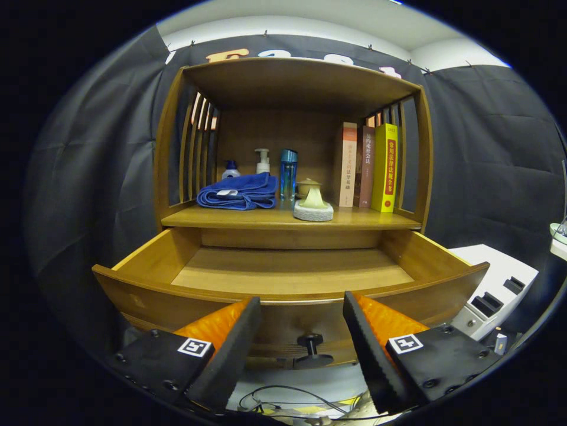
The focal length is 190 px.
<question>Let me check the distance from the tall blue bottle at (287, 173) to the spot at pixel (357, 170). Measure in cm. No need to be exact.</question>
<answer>It comes to 22cm.</answer>
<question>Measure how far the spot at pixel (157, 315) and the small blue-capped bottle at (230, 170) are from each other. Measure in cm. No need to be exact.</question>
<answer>About 54cm.</answer>
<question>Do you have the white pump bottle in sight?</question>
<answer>Yes.</answer>
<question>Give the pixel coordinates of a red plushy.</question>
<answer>I'd need a view that shows the red plushy, and this one doesn't.</answer>
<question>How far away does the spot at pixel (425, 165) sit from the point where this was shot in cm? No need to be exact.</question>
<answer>Roughly 32cm.</answer>
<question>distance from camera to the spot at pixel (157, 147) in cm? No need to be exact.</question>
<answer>About 28cm.</answer>
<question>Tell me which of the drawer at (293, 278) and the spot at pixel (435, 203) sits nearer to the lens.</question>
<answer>The drawer at (293, 278), I think.</answer>
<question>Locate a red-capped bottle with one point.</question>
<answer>I can't answer that: there isn't a red-capped bottle in the photo.</answer>
